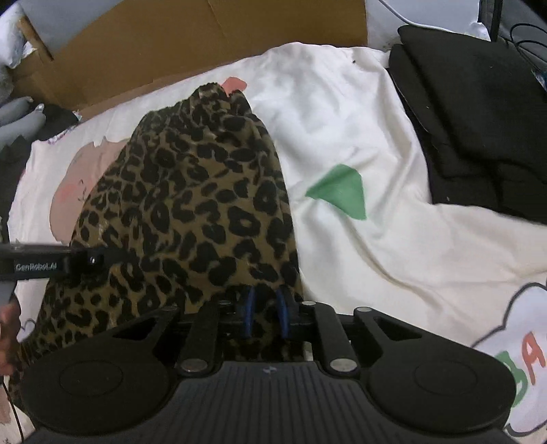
Estimate the distance that separates the garment at x=191, y=205 and the point at x=327, y=344. Give it in millimetres. A rough figure will do. -> Roughly 146 mm in a straight line.
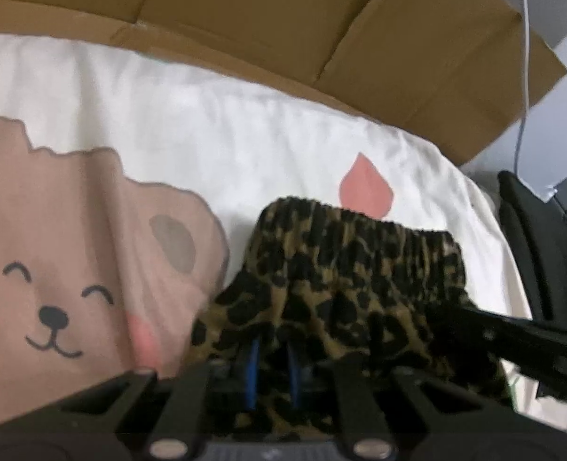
Estimate the distance that separates the brown cardboard sheet at x=275, y=3 and the point at x=354, y=102. Give it in millimetres. A rough figure will do. -> Roughly 144 mm in a straight line.
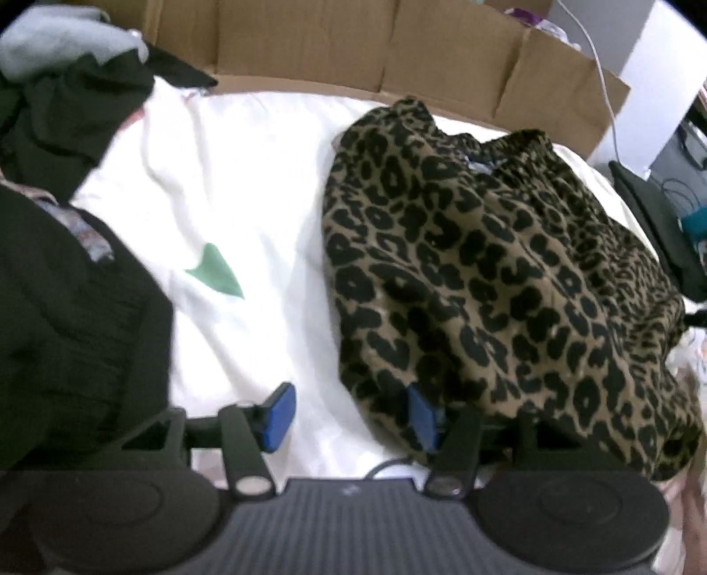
Estimate the distance that separates the leopard-print garment at x=486, y=265 and the white sheet at x=264, y=199. Give it in millimetres. A rough figure will do. -> Roughly 184 mm in a straight line.
